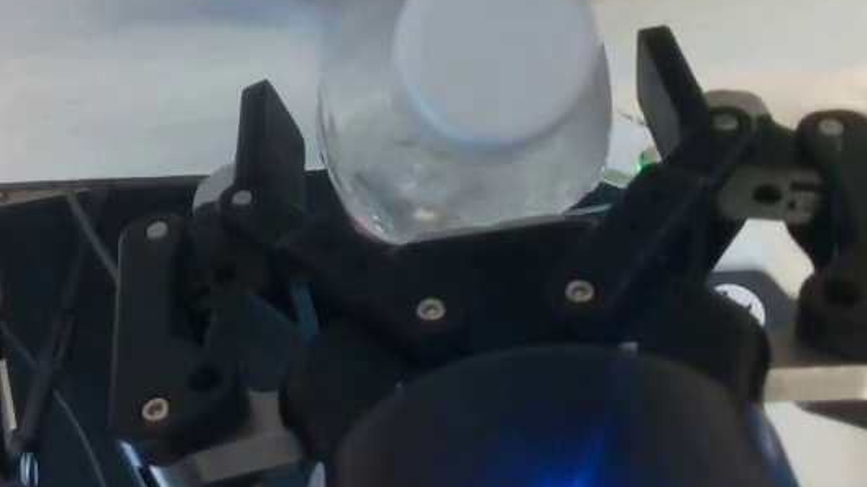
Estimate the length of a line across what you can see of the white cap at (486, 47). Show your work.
Physical size ≈ 3.3 cm
Endpoints: (405, 7), (579, 94)
Size in the image = √((579 − 405)² + (94 − 7)²) = 195 px
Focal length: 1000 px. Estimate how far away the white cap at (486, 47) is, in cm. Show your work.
Distance from the camera = focal length × physical size ÷ size in the image = 1000 × 3.3 ÷ 195 = 16.9 cm
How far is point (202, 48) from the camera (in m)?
0.285
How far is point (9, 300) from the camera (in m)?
1.858
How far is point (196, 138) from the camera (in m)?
0.517
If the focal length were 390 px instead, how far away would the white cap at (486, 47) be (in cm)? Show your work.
Distance from the camera = focal length × physical size ÷ size in the image = 390 × 3.3 ÷ 195 = 6.6 cm
